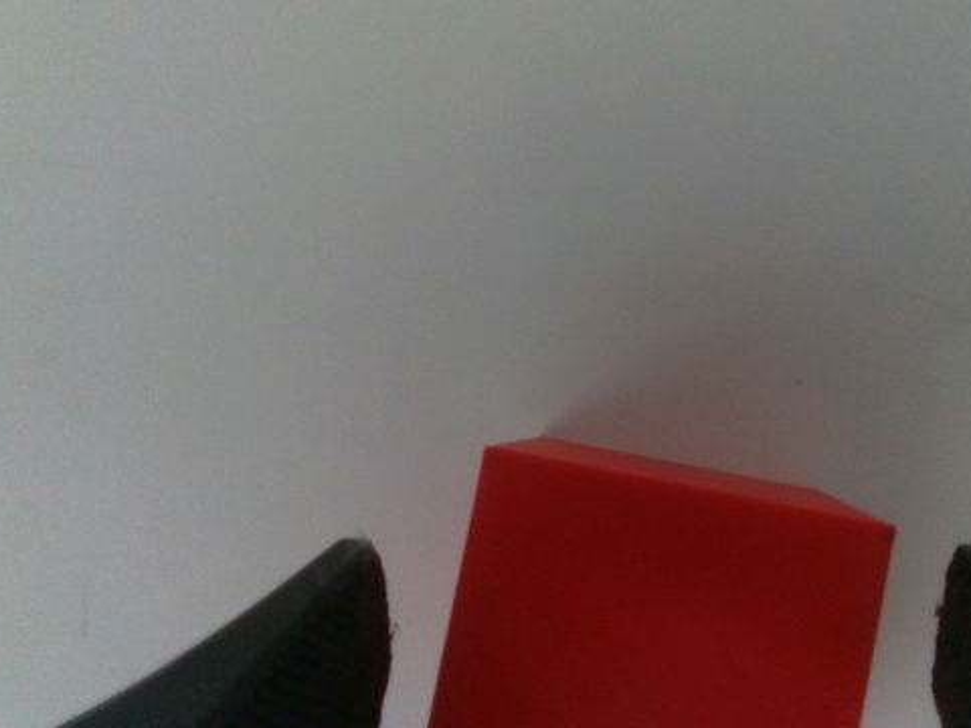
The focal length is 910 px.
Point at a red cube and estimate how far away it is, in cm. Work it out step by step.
Position in the image: (664, 589)
Edges: (460, 577), (872, 653)
Span in the image = √((872 − 460)² + (653 − 577)²) = 419 px
Real span ≈ 4.9 cm
Depth = focal length × real span ÷ span in the image = 910 × 4.9 ÷ 419 = 10.6 cm
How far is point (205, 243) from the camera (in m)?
0.166
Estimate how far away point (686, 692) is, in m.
0.105
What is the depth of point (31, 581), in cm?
16.2
